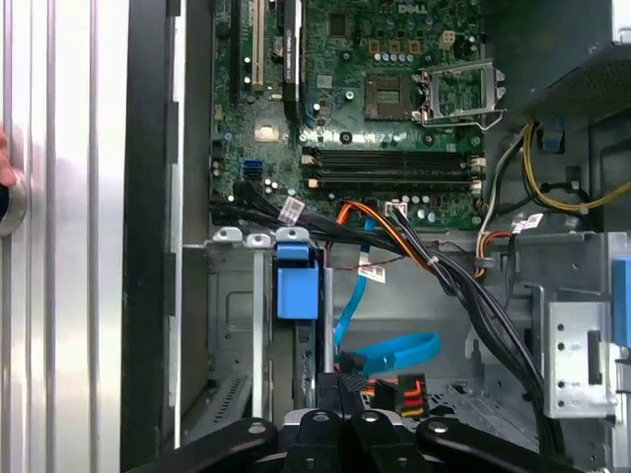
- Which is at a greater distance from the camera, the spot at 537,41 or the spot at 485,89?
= spot at 485,89
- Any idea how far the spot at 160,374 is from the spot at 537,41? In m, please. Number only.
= 0.331
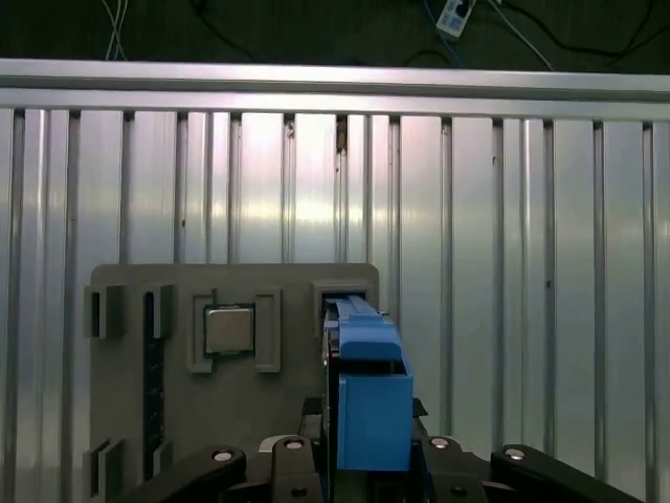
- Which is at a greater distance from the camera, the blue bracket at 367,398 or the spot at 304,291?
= spot at 304,291
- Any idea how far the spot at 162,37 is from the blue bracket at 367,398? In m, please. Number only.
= 1.346
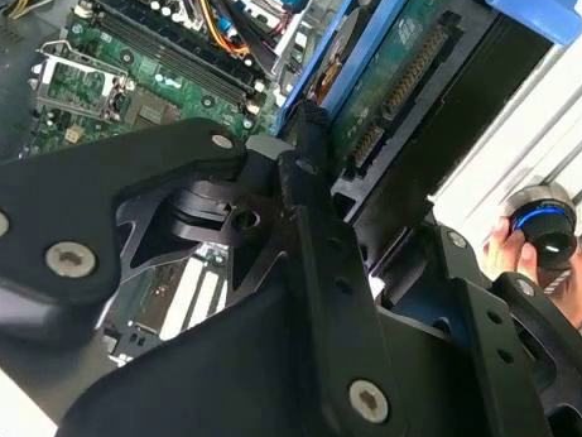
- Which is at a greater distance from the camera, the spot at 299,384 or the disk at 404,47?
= disk at 404,47
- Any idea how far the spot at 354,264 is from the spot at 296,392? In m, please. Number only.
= 0.026
